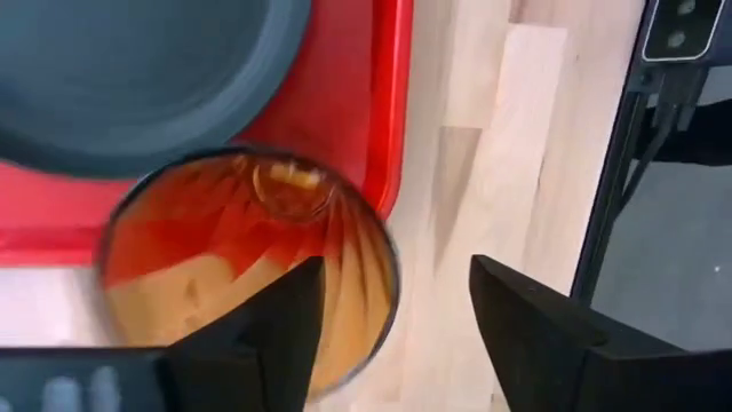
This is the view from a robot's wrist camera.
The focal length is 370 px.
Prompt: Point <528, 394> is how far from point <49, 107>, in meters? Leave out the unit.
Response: 0.280

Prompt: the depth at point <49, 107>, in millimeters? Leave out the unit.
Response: 216

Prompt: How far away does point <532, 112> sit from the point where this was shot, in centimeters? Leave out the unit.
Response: 26.5

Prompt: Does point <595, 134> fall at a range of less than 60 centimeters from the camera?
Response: yes

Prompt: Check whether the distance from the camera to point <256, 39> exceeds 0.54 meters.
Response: no

